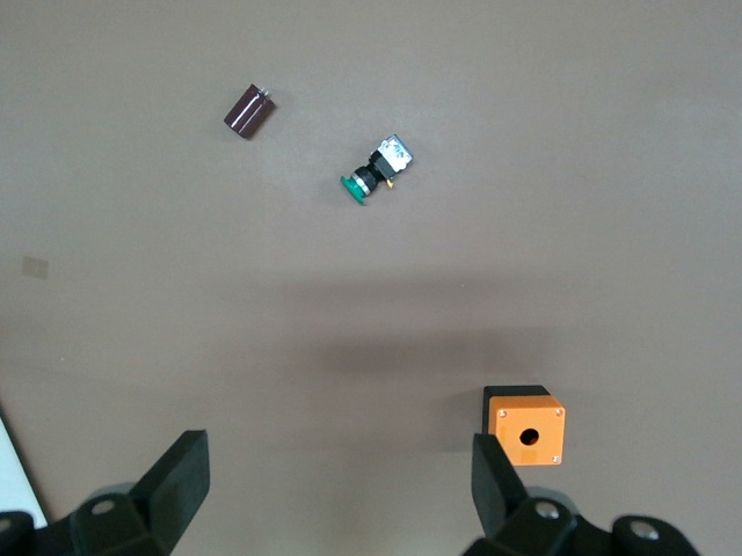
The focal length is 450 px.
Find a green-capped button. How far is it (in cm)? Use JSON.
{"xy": [378, 169], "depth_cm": 49.0}
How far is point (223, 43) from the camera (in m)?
0.488
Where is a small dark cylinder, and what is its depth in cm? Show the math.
Pixel: (249, 110)
Edge pixels: (235, 131), (266, 92)
Size in pixels = sqrt((266 - 235)^2 + (131 - 92)^2) = 50 px
Actual size ≈ 5.3 cm
Distance = focal length * actual size / size in pixels = 450 * 5.3 / 50 = 47.7 cm
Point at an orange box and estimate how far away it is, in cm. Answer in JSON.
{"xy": [526, 428], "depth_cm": 50.5}
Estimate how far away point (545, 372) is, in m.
0.559
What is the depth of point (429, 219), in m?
0.524
